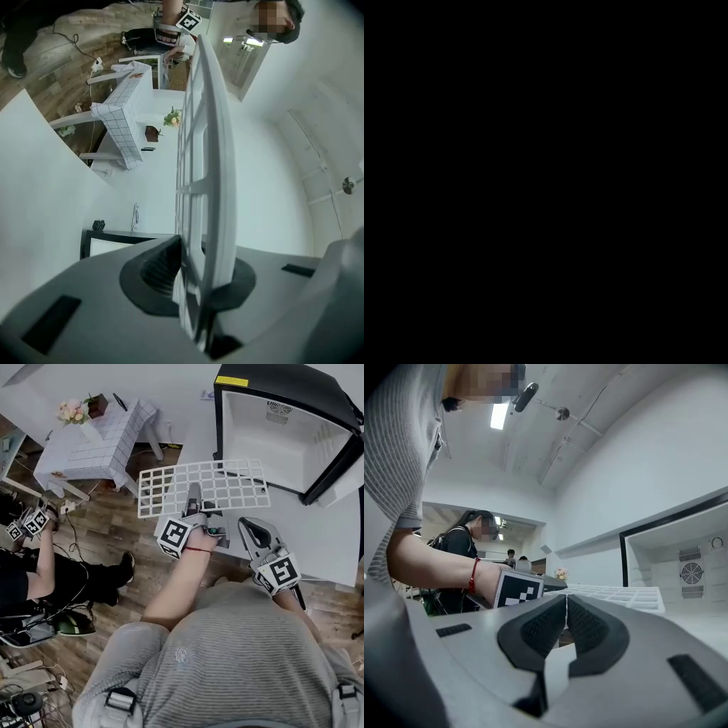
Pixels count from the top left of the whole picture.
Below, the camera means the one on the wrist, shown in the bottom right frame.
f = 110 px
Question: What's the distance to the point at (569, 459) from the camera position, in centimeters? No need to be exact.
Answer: 176 cm

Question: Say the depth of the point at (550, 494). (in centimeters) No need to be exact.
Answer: 259 cm

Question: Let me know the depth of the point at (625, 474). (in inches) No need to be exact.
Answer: 31 in

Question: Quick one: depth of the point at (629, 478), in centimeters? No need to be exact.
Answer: 75 cm

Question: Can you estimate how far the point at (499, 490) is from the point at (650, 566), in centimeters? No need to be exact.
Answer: 269 cm

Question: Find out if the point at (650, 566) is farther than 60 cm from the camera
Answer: nope

